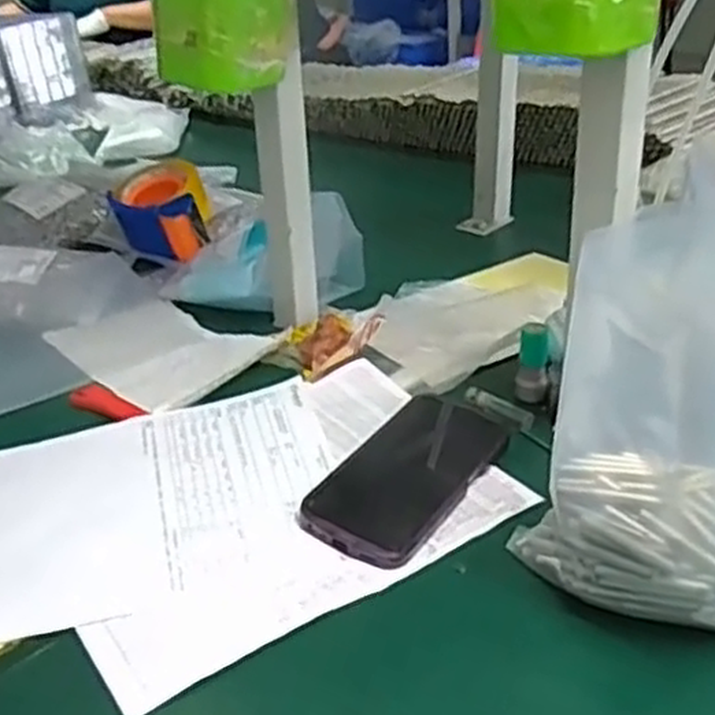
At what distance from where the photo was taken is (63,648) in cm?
50.8

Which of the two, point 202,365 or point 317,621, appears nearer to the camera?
point 317,621

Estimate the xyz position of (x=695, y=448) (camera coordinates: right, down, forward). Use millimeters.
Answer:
(151, 41, 406)

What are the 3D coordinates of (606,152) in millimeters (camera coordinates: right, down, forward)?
(151, -124, 556)

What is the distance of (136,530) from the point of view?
0.586 metres

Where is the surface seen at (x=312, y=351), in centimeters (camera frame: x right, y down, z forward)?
(-3.8, -0.5, 76.5)

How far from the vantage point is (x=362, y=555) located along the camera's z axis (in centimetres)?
55.6

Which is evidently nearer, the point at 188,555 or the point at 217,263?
the point at 188,555

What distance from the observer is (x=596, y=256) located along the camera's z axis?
1.479 ft

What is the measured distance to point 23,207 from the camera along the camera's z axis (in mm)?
1144

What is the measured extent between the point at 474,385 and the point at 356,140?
2.787ft

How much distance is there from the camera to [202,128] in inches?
66.70

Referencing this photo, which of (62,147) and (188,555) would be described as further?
(62,147)

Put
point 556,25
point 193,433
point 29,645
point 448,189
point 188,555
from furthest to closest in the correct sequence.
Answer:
1. point 448,189
2. point 193,433
3. point 188,555
4. point 29,645
5. point 556,25

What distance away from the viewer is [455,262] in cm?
103.9

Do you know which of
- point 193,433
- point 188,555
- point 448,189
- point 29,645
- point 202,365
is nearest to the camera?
point 29,645

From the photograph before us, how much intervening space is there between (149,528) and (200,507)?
1.46 inches

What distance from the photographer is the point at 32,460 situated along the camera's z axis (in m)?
0.679

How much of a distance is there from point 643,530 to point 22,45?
165.1 cm

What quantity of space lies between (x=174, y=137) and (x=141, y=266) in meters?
0.563

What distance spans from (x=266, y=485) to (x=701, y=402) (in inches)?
12.79

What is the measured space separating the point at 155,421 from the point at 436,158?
819mm

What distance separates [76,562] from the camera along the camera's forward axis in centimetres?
56.4
